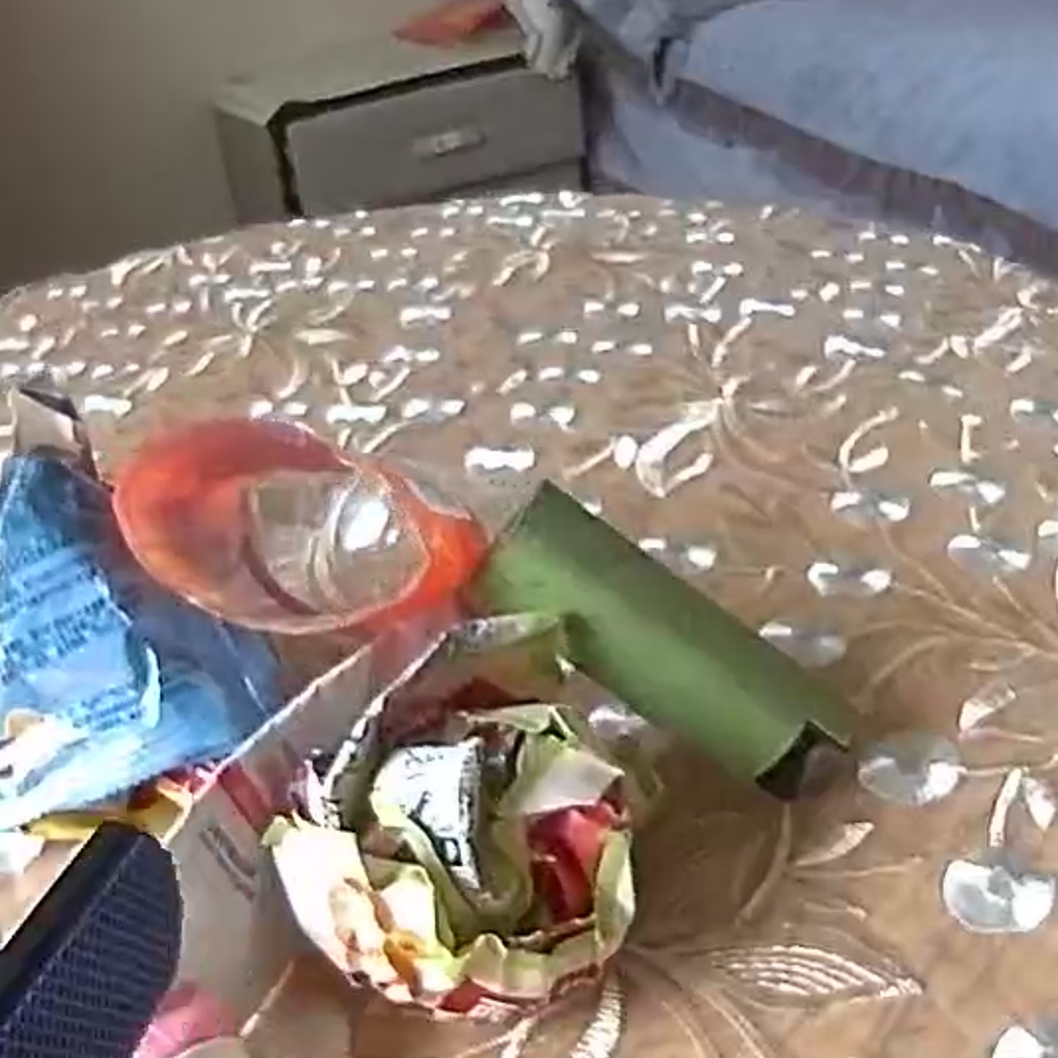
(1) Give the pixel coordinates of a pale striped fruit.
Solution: I'd need a view that shows the pale striped fruit, and this one doesn't.
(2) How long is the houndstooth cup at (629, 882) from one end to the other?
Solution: No houndstooth cup in view, so I can't say.
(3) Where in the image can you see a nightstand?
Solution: (402, 139)
